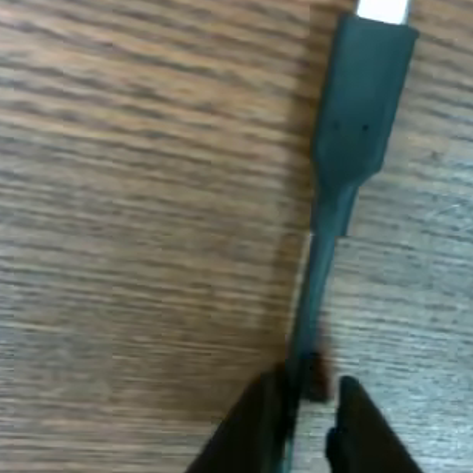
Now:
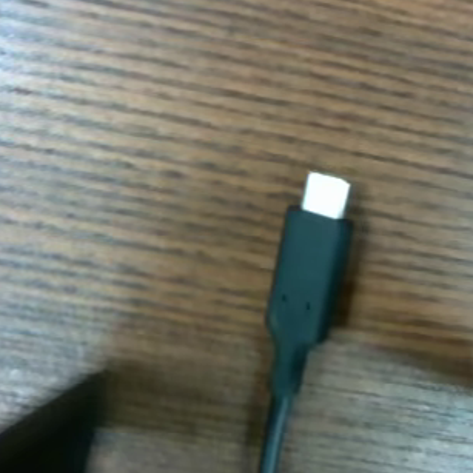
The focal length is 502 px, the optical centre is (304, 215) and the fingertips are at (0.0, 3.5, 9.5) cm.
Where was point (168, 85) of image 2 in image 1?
out of view
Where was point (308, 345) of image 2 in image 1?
[363, 173]
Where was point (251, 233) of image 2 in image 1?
[291, 52]
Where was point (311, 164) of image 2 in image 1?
out of view
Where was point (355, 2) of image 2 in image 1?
out of view
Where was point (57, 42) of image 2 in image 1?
out of view
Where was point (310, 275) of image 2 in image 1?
[368, 94]
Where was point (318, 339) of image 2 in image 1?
[375, 166]
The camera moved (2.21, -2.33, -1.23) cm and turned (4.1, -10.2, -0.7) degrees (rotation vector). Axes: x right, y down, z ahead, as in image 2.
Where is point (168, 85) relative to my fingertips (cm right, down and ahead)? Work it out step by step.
Same point in image 1: out of view, so can't triangulate
Depth ≈ 8.6 cm
Right of the camera = (x - centre x) · depth / focal length = (168 - 304) · 8.6 / 502 = -2.3 cm
Down from the camera = (y - centre y) · depth / focal length = (85 - 215) · 8.6 / 502 = -2.2 cm
Offset = (right, down, depth) - fingertips = (-2.3, -2.2, 8.6) - (0.0, 3.5, 9.5) = (-2.3, -5.7, -0.9) cm
Between the fingers? no
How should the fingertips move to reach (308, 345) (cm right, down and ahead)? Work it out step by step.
Same point in image 1: (363, 173)
Lens distortion: small
Corrected for the turn = (363, 173) rotated by (-4.1, 10.2, 0.7) degrees = (457, 210)
Disparity in x = 457 - 308 = 149 px
Pixels from centre = 457 - 304 = 153 px
Depth = (focal length · move right - pixels from centre · move ahead) / disparity = (502 · 2.21 - 153 · (-1.23)) / 149 = (1109.42 - (-188.19)) / 149 = 1297.61 / 149 = 8.7 cm
Right of the camera = (x - centre x) · depth / focal length = (308 - 304) · 8.7 / 502 = 0.1 cm
Down from the camera = (y - centre y) · depth / focal length = (345 - 215) · 8.7 / 502 = 2.3 cm
Offset = (right, down, depth) - fingertips = (0.1, 2.3, 8.7) - (0.0, 3.5, 9.5) = (0.1, -1.2, -0.8) cm
Between the fingers? maybe
